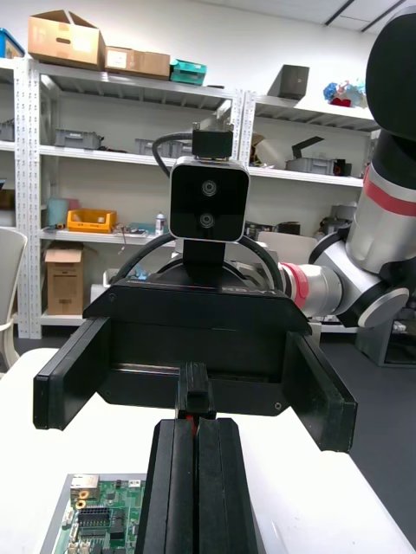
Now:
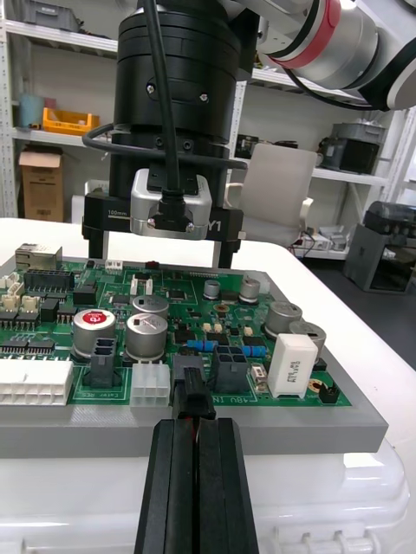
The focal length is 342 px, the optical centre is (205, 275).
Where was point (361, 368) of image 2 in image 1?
[345, 518]
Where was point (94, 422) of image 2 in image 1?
out of view
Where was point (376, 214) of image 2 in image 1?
hidden
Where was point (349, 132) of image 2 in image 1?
[346, 213]
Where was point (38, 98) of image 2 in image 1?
[63, 201]
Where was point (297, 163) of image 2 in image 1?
[299, 248]
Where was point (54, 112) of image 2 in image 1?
[77, 213]
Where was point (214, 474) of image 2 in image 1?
on the gripper
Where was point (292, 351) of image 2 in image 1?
out of view
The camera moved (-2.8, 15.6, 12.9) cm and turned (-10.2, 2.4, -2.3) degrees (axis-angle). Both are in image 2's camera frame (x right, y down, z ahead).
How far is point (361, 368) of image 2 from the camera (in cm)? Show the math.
Match in image 1: (345, 518)
Lens distortion: too large to triangulate
Depth ≈ 43.4 cm
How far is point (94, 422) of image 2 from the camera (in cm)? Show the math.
Match in image 1: out of view, so can't triangulate
Depth ≈ 11.5 cm
